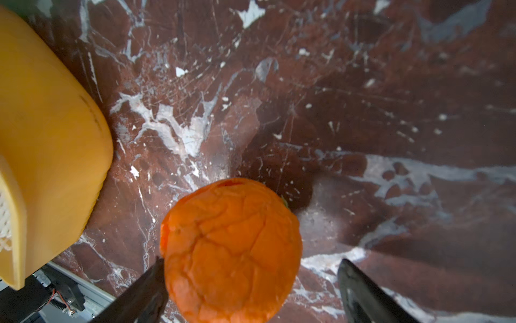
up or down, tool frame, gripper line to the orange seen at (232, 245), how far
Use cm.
2.7 cm up
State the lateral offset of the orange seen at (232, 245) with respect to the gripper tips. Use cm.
0.9 cm left
